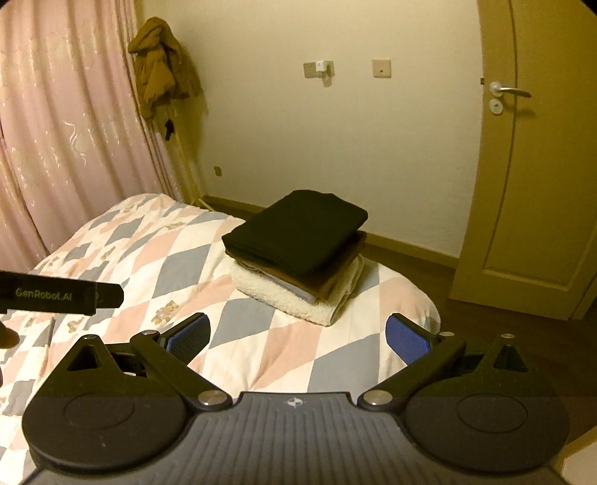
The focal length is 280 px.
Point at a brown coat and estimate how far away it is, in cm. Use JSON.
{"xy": [164, 71], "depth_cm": 134.4}
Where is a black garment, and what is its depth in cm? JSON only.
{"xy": [293, 236], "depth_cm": 56.9}
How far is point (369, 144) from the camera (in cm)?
136.1
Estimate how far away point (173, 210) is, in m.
1.09
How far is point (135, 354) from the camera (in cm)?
7.7
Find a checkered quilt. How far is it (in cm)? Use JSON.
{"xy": [158, 246], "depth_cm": 81.5}
